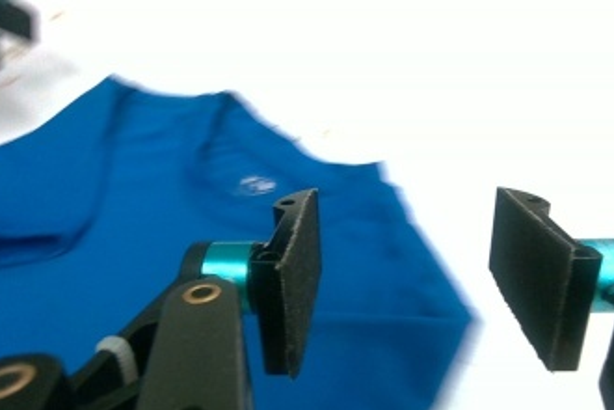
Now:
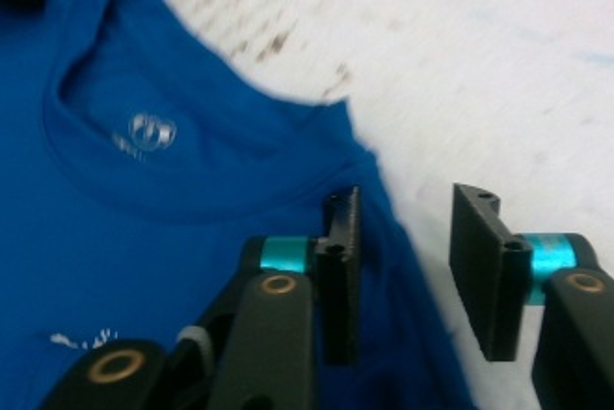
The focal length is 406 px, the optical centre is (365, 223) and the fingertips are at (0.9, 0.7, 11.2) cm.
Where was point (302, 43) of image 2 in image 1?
[342, 131]
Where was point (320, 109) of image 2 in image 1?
[361, 167]
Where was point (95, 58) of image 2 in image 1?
[213, 144]
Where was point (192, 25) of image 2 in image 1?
[267, 123]
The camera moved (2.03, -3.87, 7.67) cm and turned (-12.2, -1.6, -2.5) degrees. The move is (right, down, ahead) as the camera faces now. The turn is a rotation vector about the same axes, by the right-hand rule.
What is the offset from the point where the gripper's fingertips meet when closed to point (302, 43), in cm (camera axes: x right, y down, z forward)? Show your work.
Match in image 1: (342, 131)
Lens distortion: small
Corrected for the turn = (342, 131) rotated by (12.2, 1.6, 2.5) degrees = (358, 33)
Disparity in x = 358 - 302 = 56 px
Pixels from centre = 358 - 365 = -7 px
Depth = (focal length * move right - pixels from centre * move ahead) / disparity = (406 * 2.03 - (-7) * 7.67) / 56 = (824.18 - (-53.69)) / 56 = 877.87 / 56 = 15.7 cm
Right of the camera = (x - centre x) * depth / focal length = (302 - 365) * 15.7 / 406 = -2.4 cm
Down from the camera = (y - centre y) * depth / focal length = (43 - 223) * 15.7 / 406 = -7.0 cm
From the fingertips = (right, down, depth) - fingertips = (-2.4, -7.0, 15.7) - (0.9, 0.7, 11.2) = (-3.3, -7.7, 4.5) cm
Would the fingertips close on that exact spot? no
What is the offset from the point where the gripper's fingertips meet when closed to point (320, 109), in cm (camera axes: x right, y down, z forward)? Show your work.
Match in image 1: (361, 167)
Lens distortion: small
Corrected for the turn = (361, 167) rotated by (12.2, 1.6, 2.5) degrees = (377, 75)
Disparity in x = 377 - 320 = 57 px
Pixels from centre = 377 - 365 = 12 px
Depth = (focal length * move right - pixels from centre * move ahead) / disparity = (406 * 2.03 - 12 * 7.67) / 57 = (824.18 - 92.04) / 57 = 732.14 / 57 = 12.8 cm
Right of the camera = (x - centre x) * depth / focal length = (320 - 365) * 12.8 / 406 = -1.4 cm
Down from the camera = (y - centre y) * depth / focal length = (109 - 223) * 12.8 / 406 = -3.6 cm
From the fingertips = (right, down, depth) - fingertips = (-1.4, -3.6, 12.8) - (0.9, 0.7, 11.2) = (-2.3, -4.3, 1.6) cm
Would the fingertips close on that exact spot? no
